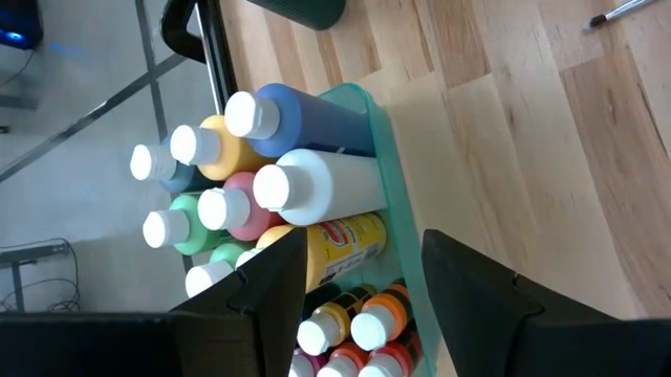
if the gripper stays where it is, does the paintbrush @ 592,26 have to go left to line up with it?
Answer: yes
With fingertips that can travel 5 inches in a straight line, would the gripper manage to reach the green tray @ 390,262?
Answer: no
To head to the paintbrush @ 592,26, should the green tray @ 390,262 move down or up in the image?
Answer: up
